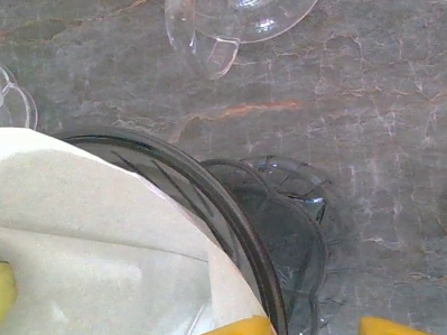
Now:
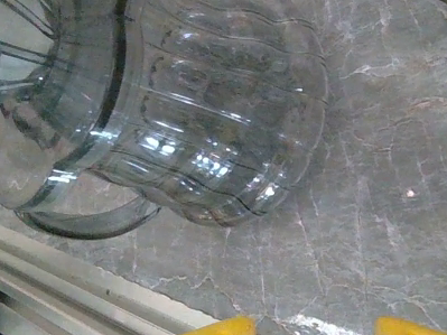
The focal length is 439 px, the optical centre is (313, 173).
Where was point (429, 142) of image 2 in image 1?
[417, 302]
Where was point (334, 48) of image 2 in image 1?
[355, 216]
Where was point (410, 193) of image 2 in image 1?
hidden
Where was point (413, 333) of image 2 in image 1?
on the gripper
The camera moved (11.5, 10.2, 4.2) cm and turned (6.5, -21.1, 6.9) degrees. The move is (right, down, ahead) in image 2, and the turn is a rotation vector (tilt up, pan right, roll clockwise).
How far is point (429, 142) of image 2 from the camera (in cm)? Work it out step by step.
Match in image 1: (417, 302)
Lens distortion: small
Corrected for the turn = (417, 302) rotated by (-6.5, 21.1, -6.9) degrees = (647, 362)
Shift in y = 362 - 142 = 220 px
Pixels from centre = 362 - 173 = 189 px
Depth = (focal length · move down - pixels from centre · move ahead) / shift = (439 · 10.2 - 189 · 4.2) / 220 = (4477.8 - 793.8) / 220 = 3684 / 220 = 16.7 cm
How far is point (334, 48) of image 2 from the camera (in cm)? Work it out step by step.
Match in image 1: (355, 216)
Lens distortion: small
Corrected for the turn = (355, 216) rotated by (-6.5, 21.1, -6.9) degrees = (544, 259)
Shift in y = 259 - 48 = 211 px
Pixels from centre = 259 - 173 = 86 px
Depth = (focal length · move down - pixels from centre · move ahead) / shift = (439 · 10.2 - 86 · 4.2) / 211 = (4477.8 - 361.2) / 211 = 4116.6 / 211 = 19.5 cm
